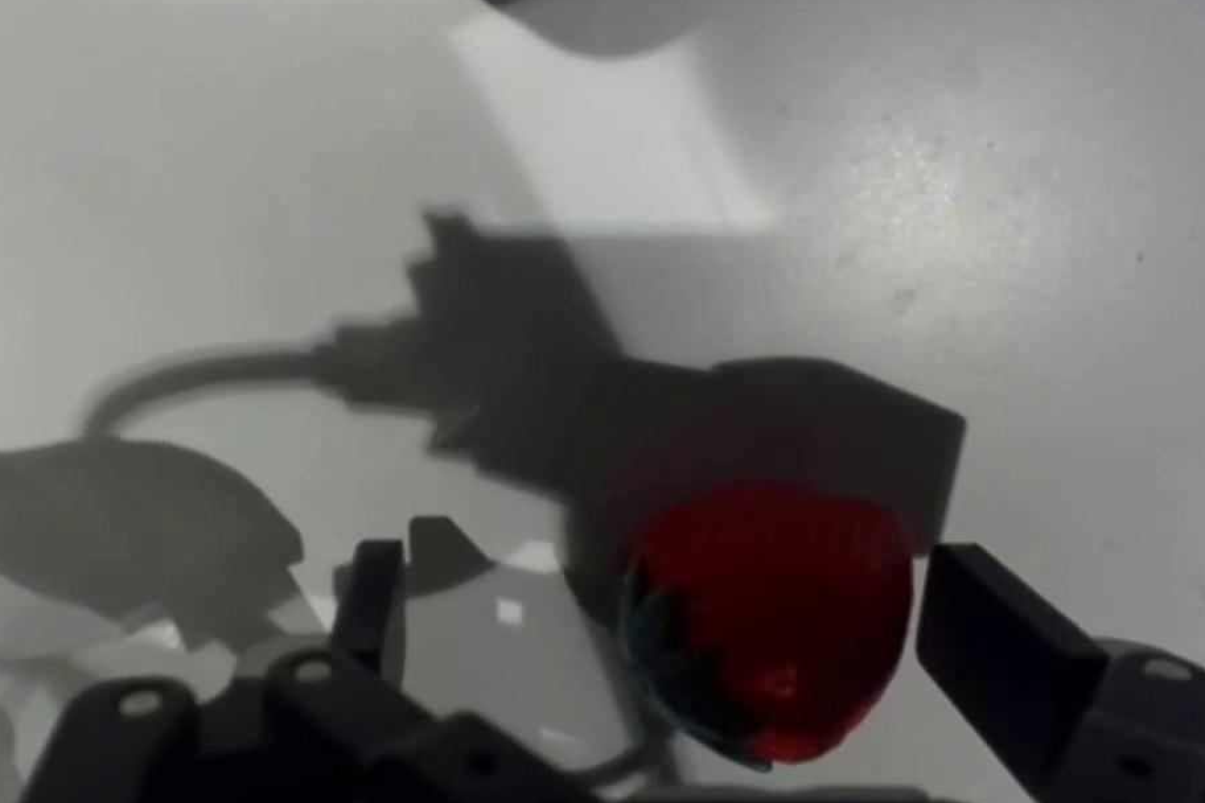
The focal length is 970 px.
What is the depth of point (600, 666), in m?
0.193
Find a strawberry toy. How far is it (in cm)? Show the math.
Location: (797, 596)
Edges: (622, 591), (900, 656)
Apparent span = √((900 - 622)² + (656 - 591)²) = 285 px
Physical span ≈ 4.3 cm
Distance = focal length · physical span / apparent span = 970 · 4.3 / 285 = 14.6 cm
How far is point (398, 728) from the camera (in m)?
0.102
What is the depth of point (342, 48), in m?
0.152
